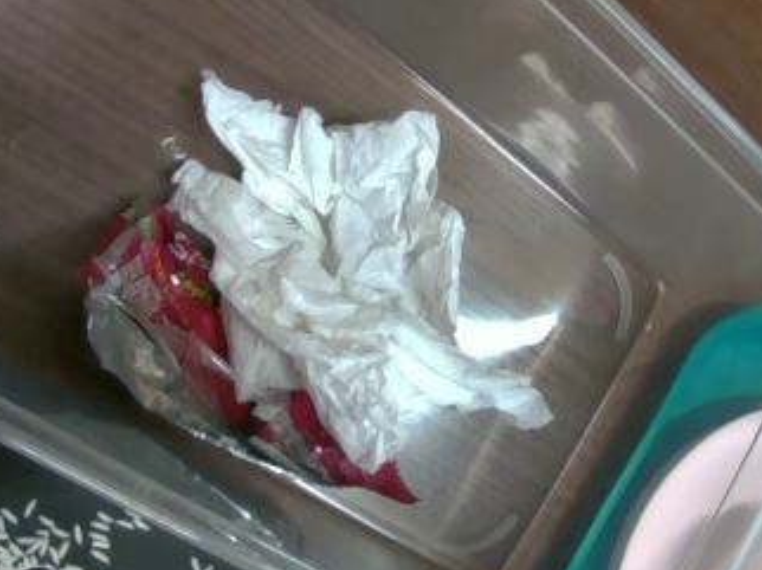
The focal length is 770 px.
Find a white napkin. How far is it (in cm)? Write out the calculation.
Position in the image: (334, 235)
Edges: (222, 308), (458, 216)
Size in the image = sqrt((458 - 222)**2 + (308 - 216)**2) = 253 px
Physical size ~ 8.8 cm
Depth = focal length * physical size / size in the image = 770 * 8.8 / 253 = 26.8 cm
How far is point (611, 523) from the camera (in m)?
0.344
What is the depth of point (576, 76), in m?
0.265
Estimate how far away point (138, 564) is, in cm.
27.8
